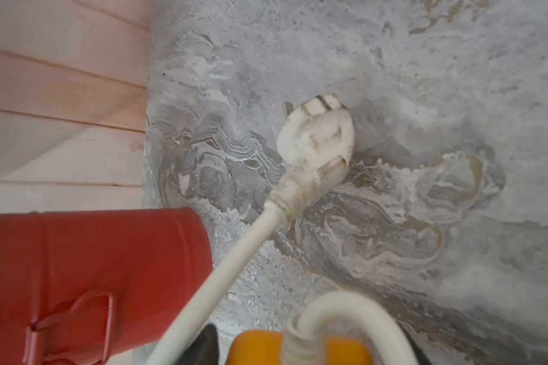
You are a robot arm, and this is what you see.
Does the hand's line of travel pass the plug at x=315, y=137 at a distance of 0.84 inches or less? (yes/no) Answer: No.
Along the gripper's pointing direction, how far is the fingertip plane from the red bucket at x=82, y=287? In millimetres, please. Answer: 52 millimetres.
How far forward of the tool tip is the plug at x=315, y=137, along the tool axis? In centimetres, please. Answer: 5.0 centimetres.
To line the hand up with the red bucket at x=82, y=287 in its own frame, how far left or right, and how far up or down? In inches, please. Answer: Left by 4.7 inches; down by 1.3 inches.
